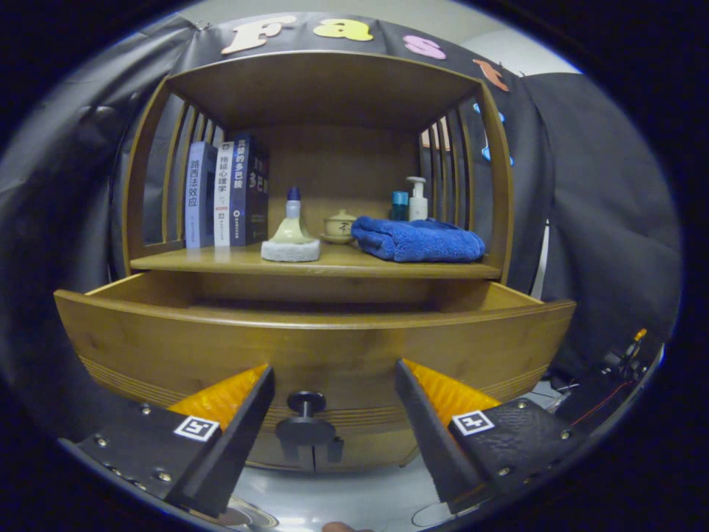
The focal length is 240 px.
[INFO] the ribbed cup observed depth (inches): Ribbed cup not found.
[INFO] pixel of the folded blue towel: (419,240)
